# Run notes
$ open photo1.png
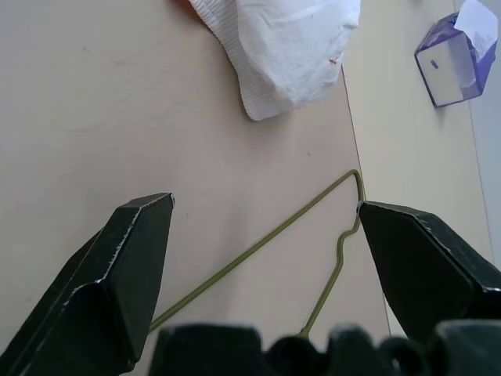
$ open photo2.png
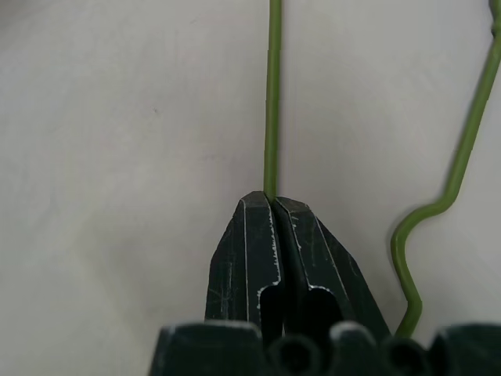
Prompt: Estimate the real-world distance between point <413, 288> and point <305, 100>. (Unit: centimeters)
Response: ~7.2cm

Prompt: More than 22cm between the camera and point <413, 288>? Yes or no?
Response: No

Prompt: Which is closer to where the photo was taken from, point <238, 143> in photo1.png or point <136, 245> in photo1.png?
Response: Point <136, 245> in photo1.png

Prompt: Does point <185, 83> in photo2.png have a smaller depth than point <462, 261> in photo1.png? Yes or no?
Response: No

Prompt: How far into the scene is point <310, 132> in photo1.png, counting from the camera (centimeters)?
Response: ~22.4cm

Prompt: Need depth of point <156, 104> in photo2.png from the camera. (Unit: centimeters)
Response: ~11.5cm

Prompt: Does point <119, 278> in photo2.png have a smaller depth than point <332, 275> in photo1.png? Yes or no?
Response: Yes

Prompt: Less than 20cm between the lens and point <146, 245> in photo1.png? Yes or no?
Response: Yes

